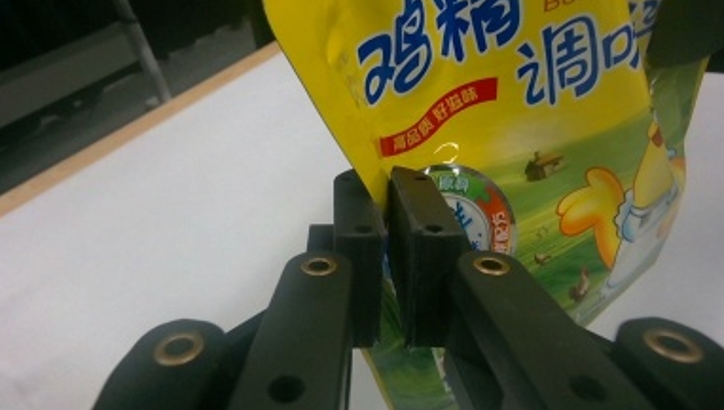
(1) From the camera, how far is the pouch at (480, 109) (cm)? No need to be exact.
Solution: 12
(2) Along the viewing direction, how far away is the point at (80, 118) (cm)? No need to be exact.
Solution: 175
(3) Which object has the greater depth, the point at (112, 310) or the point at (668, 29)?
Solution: point at (112, 310)
